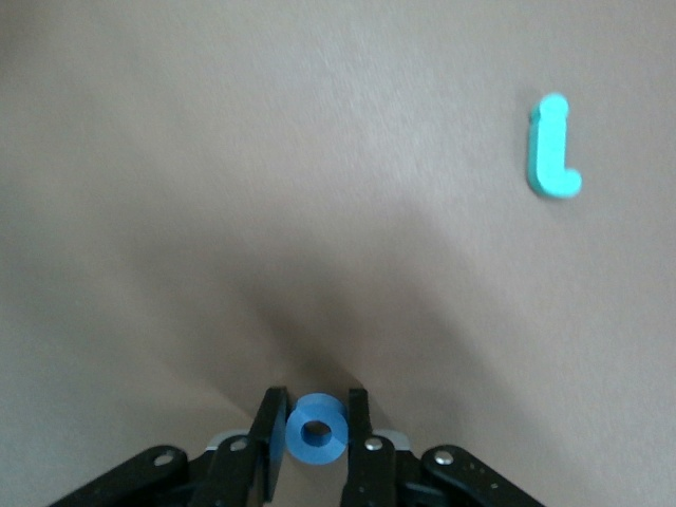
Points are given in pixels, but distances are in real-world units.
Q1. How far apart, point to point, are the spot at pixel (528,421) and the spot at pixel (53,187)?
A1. Approximately 20.1 cm

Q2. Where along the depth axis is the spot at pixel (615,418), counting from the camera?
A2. Approximately 15.0 cm

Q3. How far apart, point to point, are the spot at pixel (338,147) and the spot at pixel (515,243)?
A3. Approximately 7.2 cm

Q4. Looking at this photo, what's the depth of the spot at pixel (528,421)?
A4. Approximately 15.3 cm

